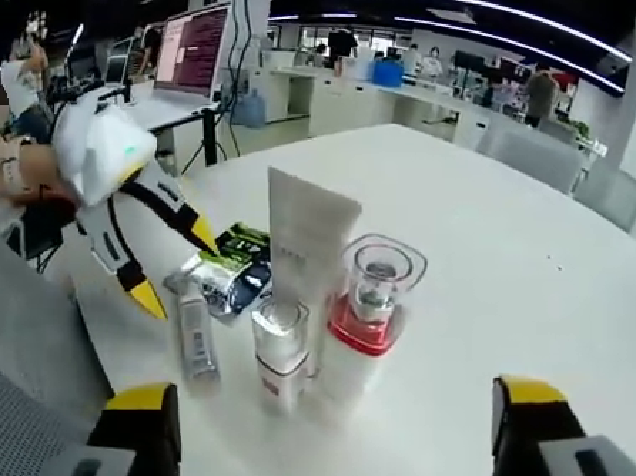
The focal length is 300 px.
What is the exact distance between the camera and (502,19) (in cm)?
334.7

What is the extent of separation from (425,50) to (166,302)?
5.861 m

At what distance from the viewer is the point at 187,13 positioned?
55.4 cm

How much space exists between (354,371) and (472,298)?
26.3 cm

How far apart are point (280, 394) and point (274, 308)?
0.071 meters

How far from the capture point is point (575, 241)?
0.506 metres

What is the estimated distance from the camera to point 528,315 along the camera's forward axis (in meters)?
0.324

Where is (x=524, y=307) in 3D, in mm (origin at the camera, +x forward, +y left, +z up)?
(337, -284, -94)

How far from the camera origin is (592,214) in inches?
26.50

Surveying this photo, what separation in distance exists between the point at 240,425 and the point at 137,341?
14.4 centimetres

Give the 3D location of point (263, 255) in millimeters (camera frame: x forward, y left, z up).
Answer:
(385, 71, -23)

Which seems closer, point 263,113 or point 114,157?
point 114,157

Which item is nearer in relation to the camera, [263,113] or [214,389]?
[214,389]

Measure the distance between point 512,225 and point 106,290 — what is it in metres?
0.709

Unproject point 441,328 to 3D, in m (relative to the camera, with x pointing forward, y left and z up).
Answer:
(0.307, -0.138, -0.101)

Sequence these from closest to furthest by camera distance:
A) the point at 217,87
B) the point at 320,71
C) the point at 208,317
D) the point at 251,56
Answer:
the point at 208,317, the point at 217,87, the point at 320,71, the point at 251,56

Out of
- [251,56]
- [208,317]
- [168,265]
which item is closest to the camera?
[208,317]

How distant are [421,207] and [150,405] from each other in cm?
53.8

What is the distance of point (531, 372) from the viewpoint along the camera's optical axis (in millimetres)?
250

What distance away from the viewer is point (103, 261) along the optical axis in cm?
21.2

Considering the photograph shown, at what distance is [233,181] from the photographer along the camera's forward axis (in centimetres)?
56.8

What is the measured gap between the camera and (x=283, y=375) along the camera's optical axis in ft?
0.566

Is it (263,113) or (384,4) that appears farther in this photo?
(384,4)
